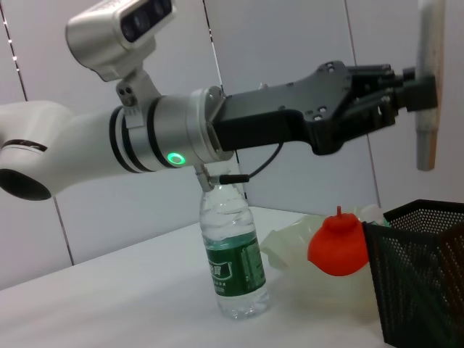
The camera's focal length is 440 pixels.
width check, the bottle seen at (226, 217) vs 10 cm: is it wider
no
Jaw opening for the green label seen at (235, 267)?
5.7 cm
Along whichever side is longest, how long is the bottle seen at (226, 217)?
14.8 cm
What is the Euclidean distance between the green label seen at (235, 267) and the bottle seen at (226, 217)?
5.5 cm
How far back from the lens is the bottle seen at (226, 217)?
47.4 cm
